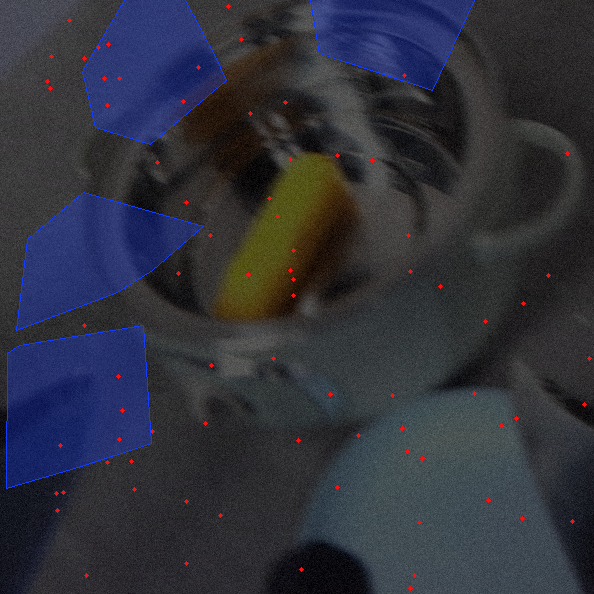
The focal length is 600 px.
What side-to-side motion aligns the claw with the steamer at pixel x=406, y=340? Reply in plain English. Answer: Maybe 4.7 centimeters right.
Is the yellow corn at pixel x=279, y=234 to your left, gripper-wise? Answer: yep
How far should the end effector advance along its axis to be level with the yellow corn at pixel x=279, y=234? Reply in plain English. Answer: Close to 22.6 centimeters.
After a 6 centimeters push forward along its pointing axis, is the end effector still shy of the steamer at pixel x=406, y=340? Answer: yep
